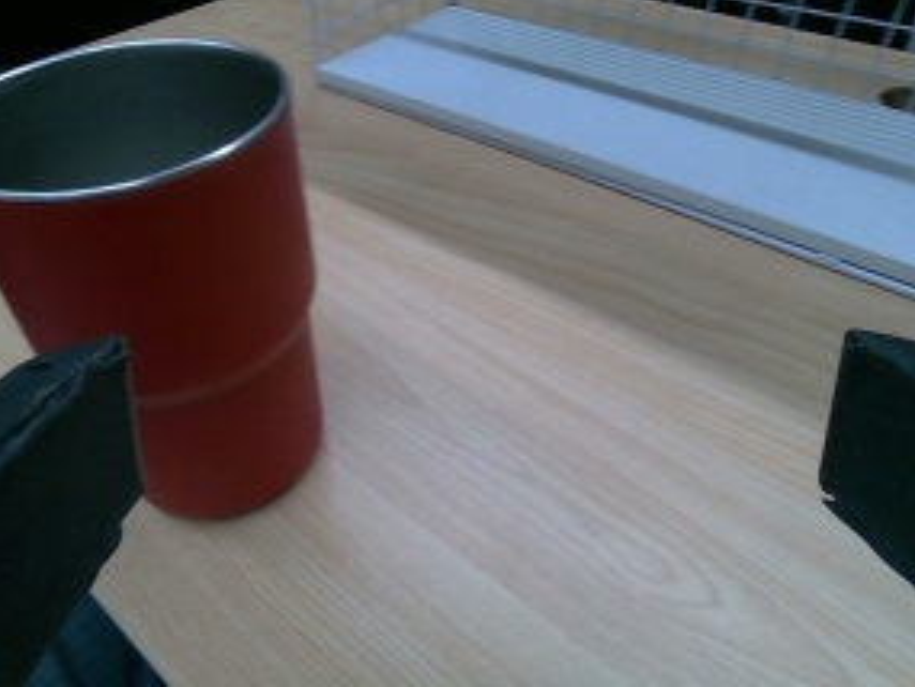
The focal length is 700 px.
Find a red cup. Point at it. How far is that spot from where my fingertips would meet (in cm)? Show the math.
Where the fingertips would meet: pixel (471, 342), depth ≈ 11.2 cm
Red cup: pixel (142, 261), depth ≈ 15.3 cm
Ahead = object depth − fingertip depth = 15.3 − 11.2 = 4.1 cm
Right of the fingertips ≈ -6.9 cm
Down from the fingertips ≈ -1.5 cm
Straight-line distance = √(ahead² + right² + down²) = √(4.1² + (-6.9)² + (-1.5)²) = 8.2 cm
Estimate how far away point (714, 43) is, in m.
0.530
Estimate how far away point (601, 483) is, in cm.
23.8
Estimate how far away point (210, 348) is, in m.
0.175
